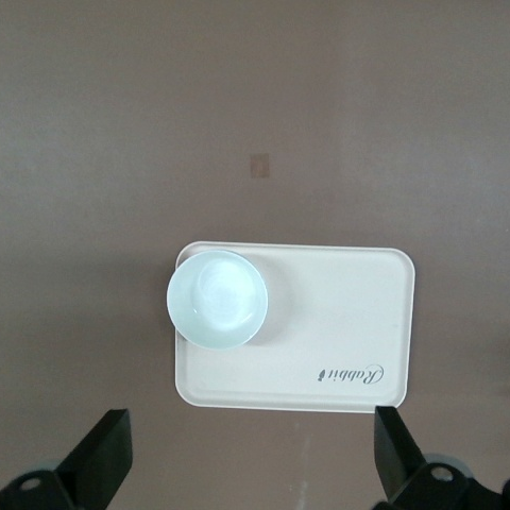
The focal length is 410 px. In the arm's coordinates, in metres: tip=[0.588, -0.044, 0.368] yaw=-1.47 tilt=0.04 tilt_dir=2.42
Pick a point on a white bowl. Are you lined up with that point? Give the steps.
White bowl: pixel (217, 294)
Going straight down, the gripper lands at: (281, 274)
Offset right in the image ≈ -0.083 m
Offset up in the image ≈ -0.024 m
Image right, in the arm's axes = (cos(yaw), sin(yaw)) = (cos(-1.47), sin(-1.47)) = (0.101, -0.995)
Image up, in the arm's axes = (-sin(yaw), cos(yaw)) = (0.995, 0.101)
Move = offset right × image right + offset up × image up = -0.083 × (0.101, -0.995) + (-0.024) × (0.995, 0.101) = (-0.032, 0.080) m
New position = tip + move = (0.588, -0.044) + (-0.032, 0.080) = (0.556, 0.036) m
Length of the move = √((-0.032)² + 0.080²) = 0.086 m
Lined up (within 0.02 m)? 0.086 ≥ 0.02, so no
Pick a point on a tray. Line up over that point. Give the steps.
Tray: pixel (330, 347)
Going straight down, the gripper lands at: (281, 274)
Offset right in the image ≈ 0.063 m
Offset up in the image ≈ -0.100 m
Image right, in the arm's axes = (cos(yaw), sin(yaw)) = (cos(-1.47), sin(-1.47)) = (0.101, -0.995)
Image up, in the arm's axes = (-sin(yaw), cos(yaw)) = (0.995, 0.101)
Move = offset right × image right + offset up × image up = 0.063 × (0.101, -0.995) + (-0.100) × (0.995, 0.101) = (-0.093, -0.073) m
New position = tip + move = (0.588, -0.044) + (-0.093, -0.073) = (0.495, -0.117) m
Length of the move = √((-0.093)² + (-0.073)²) = 0.118 m
Lined up already (within 0.02 m)? 0.118 ≥ 0.02, so no
